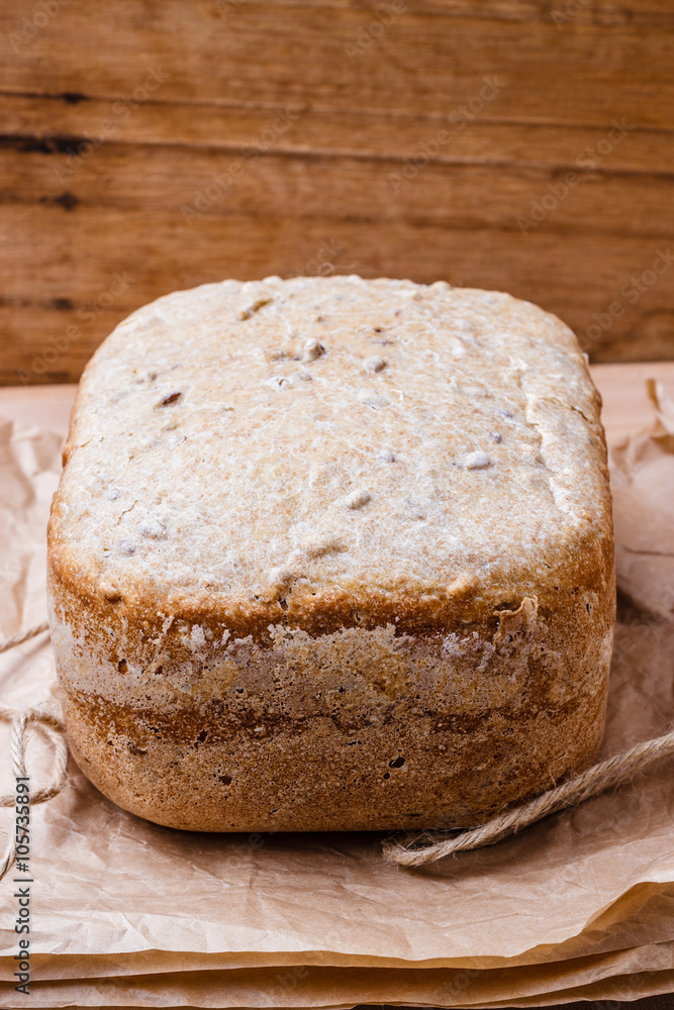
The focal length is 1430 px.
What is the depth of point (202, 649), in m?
0.347
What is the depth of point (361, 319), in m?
0.436
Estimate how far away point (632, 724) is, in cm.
43.0
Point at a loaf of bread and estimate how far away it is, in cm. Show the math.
Position in the image: (331, 556)
Edge pixels: (69, 729), (594, 390)
Size in pixels = sqrt((594 - 69)**2 + (729 - 390)**2) = 625 px
True size ~ 16.0 cm
Distance = focal length * true size / size in pixels = 1430 * 16.0 / 625 = 36.6 cm
